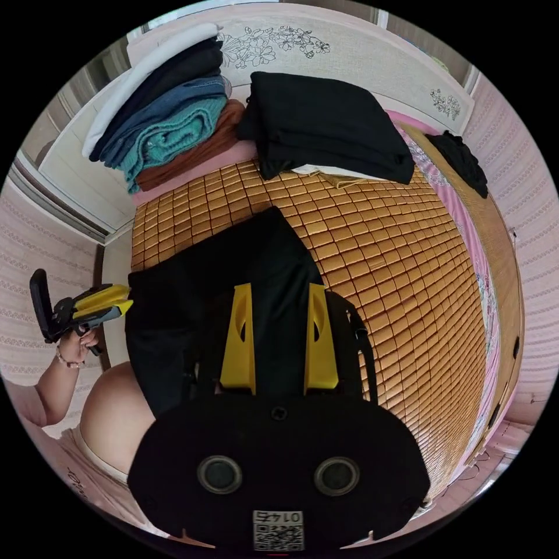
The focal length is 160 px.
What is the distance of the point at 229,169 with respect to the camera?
25.1 centimetres

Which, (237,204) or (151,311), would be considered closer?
(151,311)

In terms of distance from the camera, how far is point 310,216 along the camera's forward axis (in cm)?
22.3

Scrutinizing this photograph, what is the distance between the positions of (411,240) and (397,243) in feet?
0.123

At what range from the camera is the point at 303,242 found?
0.213 metres

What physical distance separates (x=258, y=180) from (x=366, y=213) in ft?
0.610

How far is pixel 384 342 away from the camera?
185 millimetres

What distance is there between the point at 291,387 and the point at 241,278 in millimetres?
147

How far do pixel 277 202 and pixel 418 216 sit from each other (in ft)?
0.902

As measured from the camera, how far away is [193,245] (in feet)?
0.732

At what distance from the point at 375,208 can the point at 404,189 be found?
12.4cm

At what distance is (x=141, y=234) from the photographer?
0.227 metres

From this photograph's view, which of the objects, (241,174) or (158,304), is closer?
(158,304)

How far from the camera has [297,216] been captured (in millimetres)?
223

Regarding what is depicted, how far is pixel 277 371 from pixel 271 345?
3.3cm

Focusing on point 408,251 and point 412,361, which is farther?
point 408,251

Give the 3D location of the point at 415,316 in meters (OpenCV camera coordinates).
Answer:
(0.202, 0.047, 0.191)

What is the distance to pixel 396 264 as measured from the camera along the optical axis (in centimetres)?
20.9

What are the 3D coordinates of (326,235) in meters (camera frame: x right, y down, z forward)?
(0.064, -0.069, 0.217)

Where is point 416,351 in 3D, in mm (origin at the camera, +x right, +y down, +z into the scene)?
(204, 100, 180)

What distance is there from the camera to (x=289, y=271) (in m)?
0.203
